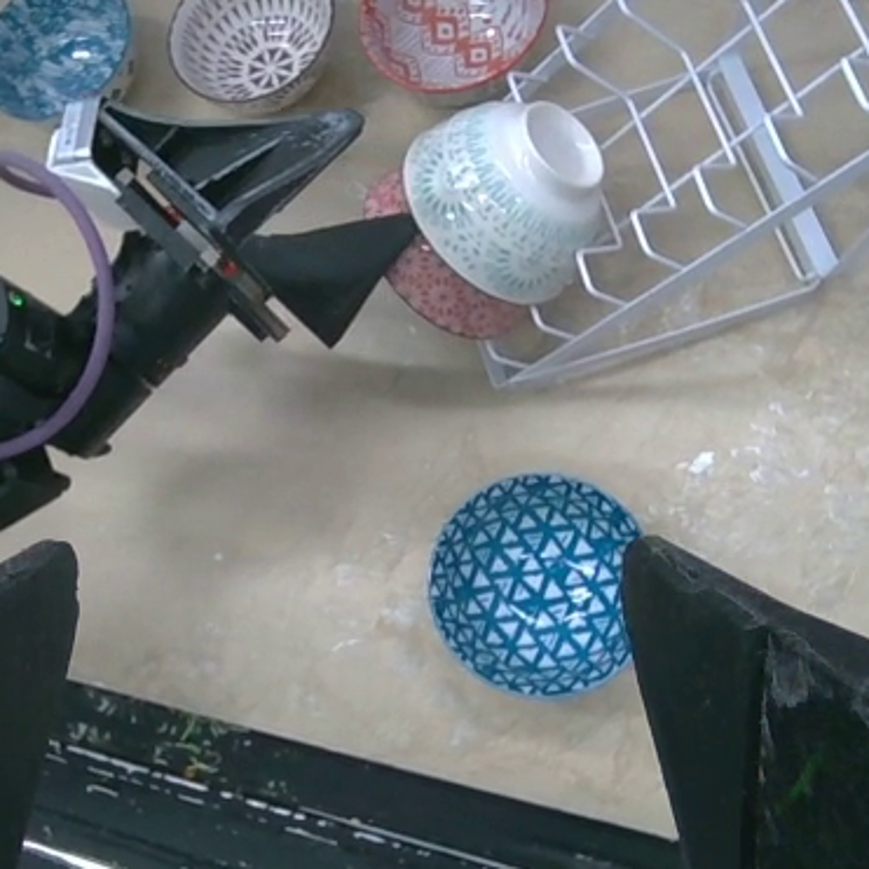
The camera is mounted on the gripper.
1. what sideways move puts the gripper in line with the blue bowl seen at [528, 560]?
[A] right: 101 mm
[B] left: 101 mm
A
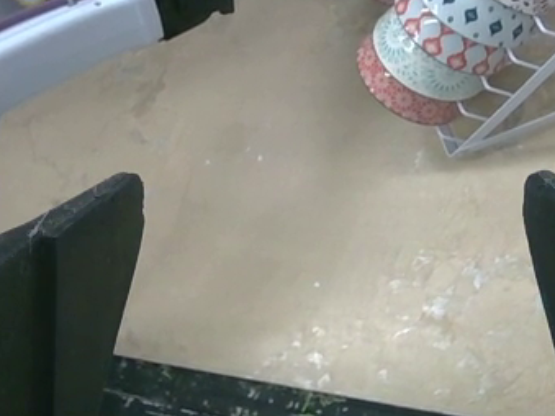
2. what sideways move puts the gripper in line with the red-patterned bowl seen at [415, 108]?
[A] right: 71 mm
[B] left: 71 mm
A
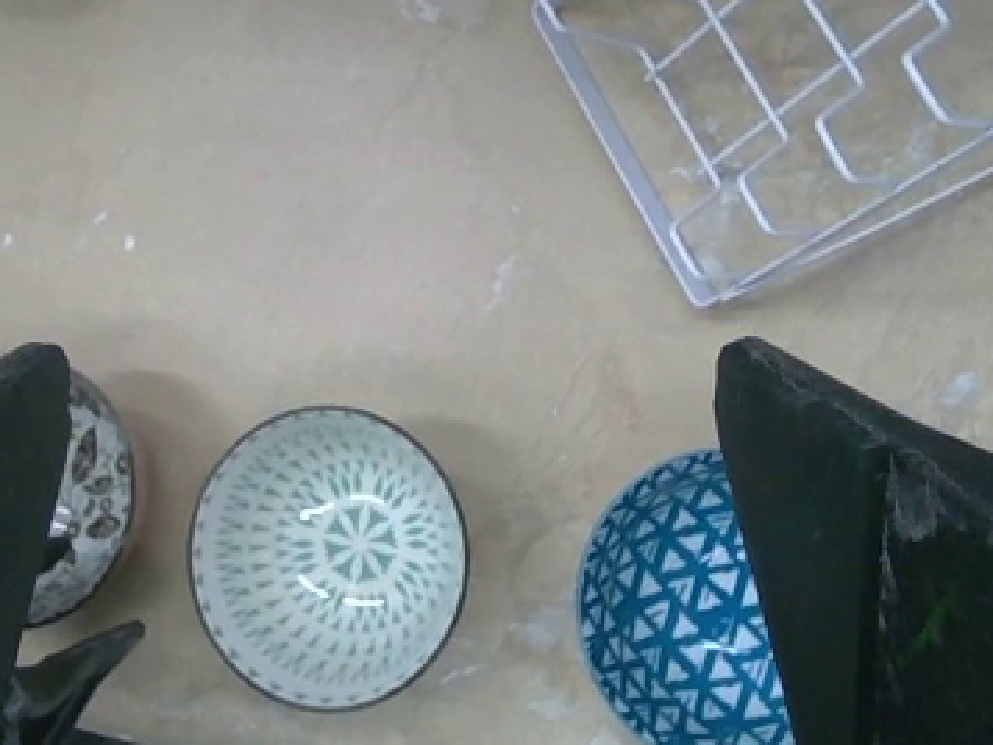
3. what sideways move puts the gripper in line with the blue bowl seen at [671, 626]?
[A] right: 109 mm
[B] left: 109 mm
A
